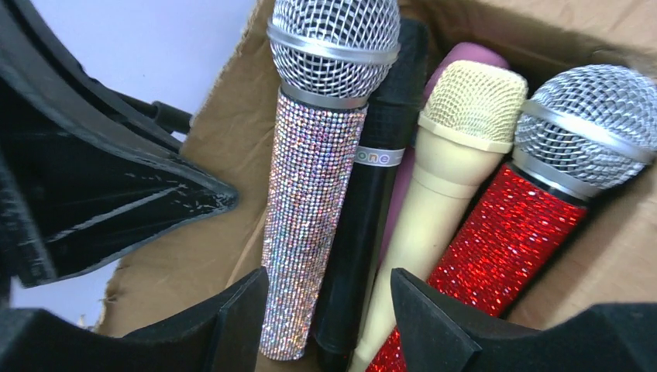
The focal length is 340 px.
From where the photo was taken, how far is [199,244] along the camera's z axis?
0.179 m

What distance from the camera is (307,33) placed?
11.0 centimetres

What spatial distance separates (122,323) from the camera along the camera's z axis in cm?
17.3

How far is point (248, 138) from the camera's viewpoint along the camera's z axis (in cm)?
15.9

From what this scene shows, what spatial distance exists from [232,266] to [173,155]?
0.280ft

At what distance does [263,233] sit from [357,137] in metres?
0.089

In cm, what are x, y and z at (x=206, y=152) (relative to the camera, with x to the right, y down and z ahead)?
(-5.7, -1.7, 15.0)

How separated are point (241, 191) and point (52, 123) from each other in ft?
0.286

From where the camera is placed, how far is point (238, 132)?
15.4 cm

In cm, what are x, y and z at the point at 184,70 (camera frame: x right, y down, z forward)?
(-19.6, -15.6, 43.6)

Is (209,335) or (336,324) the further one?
(336,324)

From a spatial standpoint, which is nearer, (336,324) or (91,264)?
(91,264)

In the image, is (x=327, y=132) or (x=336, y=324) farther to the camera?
(x=336, y=324)

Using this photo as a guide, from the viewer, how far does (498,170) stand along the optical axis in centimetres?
16.5

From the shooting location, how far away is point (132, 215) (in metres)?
0.138

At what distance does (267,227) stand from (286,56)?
0.289 feet

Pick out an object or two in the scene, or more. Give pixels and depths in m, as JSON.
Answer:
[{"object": "red glitter microphone", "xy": [503, 240], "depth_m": 0.148}, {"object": "silver glitter microphone", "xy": [314, 210], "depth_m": 0.155}, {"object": "pink microphone", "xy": [465, 54], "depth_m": 0.165}]

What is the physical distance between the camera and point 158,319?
0.185 metres
